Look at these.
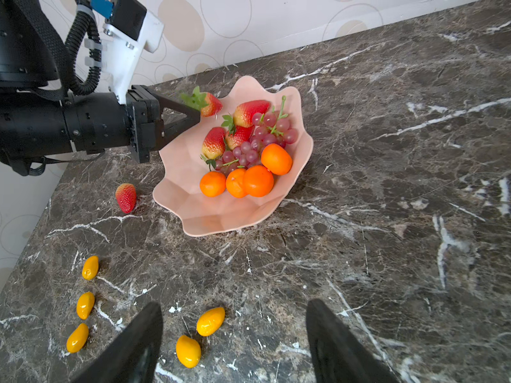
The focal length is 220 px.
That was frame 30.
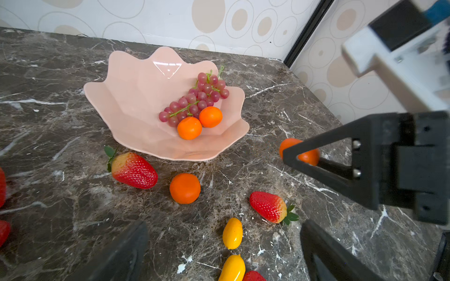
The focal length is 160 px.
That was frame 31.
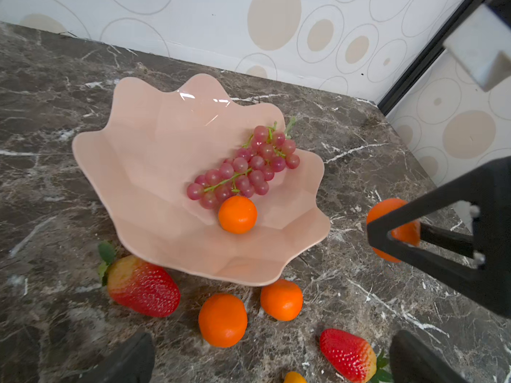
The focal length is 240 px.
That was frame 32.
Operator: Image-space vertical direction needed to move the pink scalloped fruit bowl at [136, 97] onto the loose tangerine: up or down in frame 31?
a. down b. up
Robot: a
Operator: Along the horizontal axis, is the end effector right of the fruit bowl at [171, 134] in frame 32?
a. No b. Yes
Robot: b
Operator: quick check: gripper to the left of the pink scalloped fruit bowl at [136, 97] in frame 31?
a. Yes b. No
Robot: b
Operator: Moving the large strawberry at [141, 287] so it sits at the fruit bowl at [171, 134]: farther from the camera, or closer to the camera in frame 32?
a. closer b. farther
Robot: b
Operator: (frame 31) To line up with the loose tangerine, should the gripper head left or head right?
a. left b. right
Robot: a
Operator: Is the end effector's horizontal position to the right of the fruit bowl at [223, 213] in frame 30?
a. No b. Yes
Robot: b
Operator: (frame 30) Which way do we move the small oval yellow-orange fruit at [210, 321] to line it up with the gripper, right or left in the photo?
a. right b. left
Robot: a
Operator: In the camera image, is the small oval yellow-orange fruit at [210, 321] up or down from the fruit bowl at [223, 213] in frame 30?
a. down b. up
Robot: a
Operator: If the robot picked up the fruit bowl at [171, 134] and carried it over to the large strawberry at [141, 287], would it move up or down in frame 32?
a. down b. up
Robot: a
